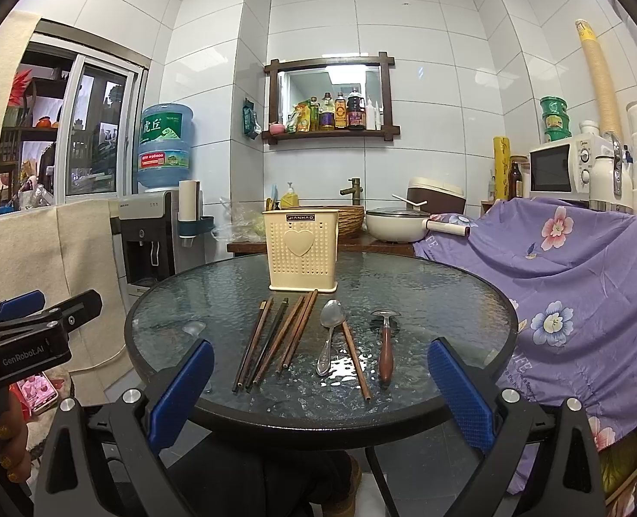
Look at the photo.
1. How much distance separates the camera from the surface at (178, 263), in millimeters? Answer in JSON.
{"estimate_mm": 1026}
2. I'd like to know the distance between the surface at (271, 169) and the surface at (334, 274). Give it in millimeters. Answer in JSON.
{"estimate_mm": 1177}
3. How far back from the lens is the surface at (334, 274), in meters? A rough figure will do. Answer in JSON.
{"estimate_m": 0.51}
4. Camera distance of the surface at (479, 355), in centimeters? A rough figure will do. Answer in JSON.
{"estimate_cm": 27}
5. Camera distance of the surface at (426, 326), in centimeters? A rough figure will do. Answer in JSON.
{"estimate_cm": 36}
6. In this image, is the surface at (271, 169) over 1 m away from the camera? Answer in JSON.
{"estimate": true}
